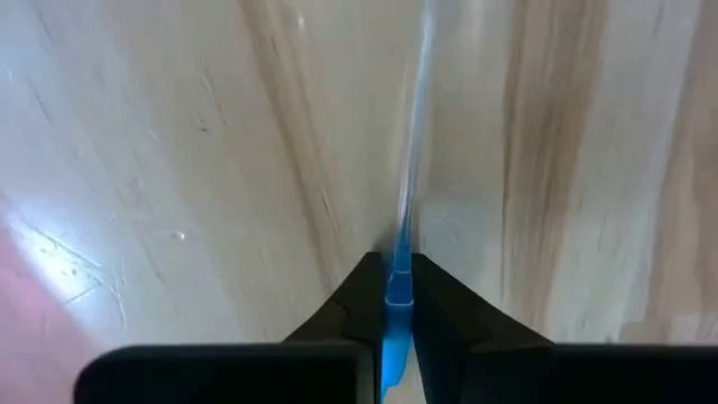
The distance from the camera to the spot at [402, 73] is 3.0 in.
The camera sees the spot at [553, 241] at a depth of 3.9 in.
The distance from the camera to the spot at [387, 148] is 3.3 in.
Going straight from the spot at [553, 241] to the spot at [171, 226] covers 4.0 in.
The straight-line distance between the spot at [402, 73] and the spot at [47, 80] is 2.9 in.
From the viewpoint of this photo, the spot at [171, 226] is 3.6 in away.
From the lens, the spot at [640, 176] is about 3.6 in away.
